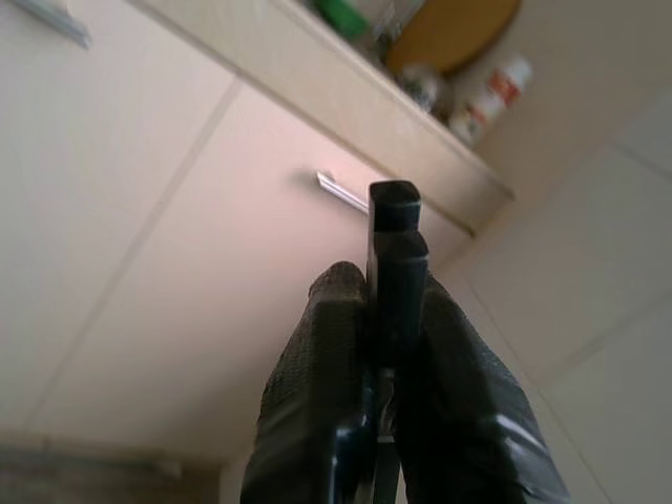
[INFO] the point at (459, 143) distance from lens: 508 mm.
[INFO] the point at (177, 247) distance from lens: 523 mm.
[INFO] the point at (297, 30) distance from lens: 398 mm.
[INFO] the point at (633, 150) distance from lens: 509 mm.
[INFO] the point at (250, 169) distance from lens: 475 mm.
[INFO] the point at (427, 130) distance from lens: 488 mm.
